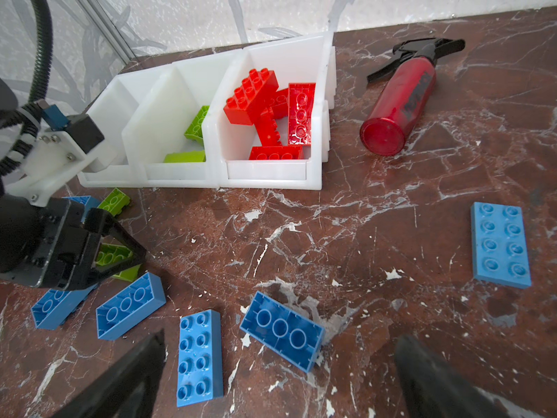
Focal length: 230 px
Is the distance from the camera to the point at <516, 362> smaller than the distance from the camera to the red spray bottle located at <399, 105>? Yep
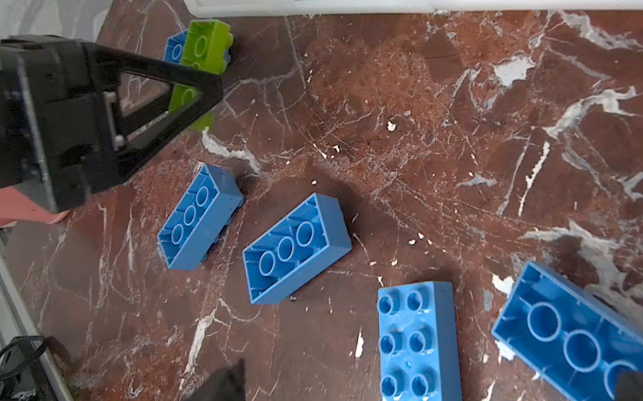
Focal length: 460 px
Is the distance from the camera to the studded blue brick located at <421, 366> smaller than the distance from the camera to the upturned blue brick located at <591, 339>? Nope
